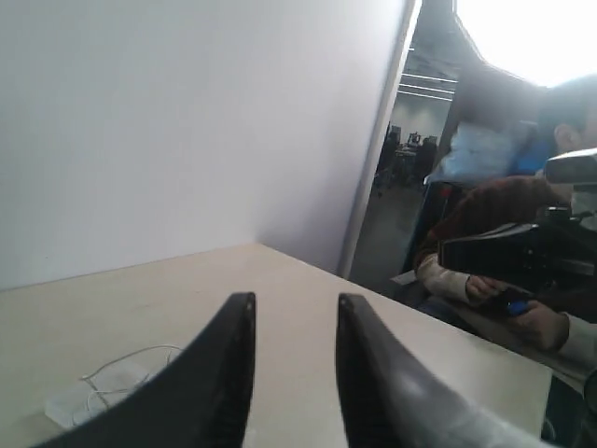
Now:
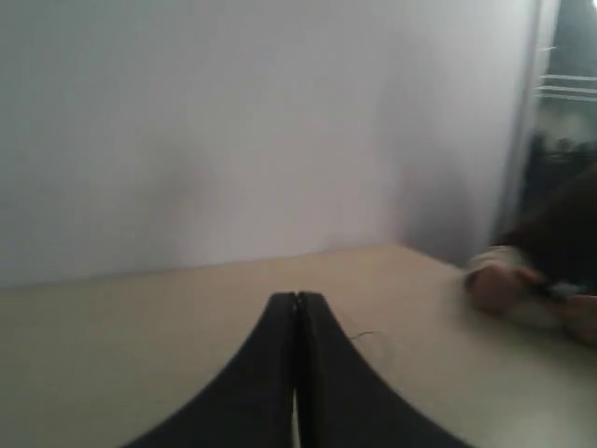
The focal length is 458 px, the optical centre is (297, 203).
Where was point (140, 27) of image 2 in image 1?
out of view
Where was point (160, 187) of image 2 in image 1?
out of view
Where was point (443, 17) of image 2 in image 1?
[288, 18]
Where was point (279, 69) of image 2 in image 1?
[107, 58]
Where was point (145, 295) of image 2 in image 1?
out of view
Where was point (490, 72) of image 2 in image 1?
[332, 75]
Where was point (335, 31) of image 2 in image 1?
[174, 21]
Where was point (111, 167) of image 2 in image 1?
out of view
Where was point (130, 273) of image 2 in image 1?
out of view
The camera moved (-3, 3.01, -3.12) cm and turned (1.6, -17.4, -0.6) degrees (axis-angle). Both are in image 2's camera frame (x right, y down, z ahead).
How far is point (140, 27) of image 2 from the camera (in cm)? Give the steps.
In image 1: out of view, so can't triangulate
Depth ≈ 62.8 cm
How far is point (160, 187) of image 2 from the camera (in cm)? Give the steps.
In image 1: out of view, so can't triangulate
Depth ≈ 71.5 cm
